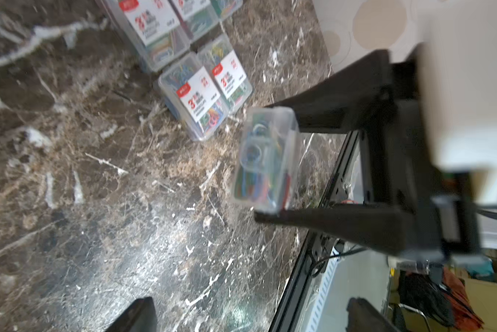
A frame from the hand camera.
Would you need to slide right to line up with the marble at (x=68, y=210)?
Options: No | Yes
No
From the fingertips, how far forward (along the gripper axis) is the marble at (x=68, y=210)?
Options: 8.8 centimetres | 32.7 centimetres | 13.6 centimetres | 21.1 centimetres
8.8 centimetres
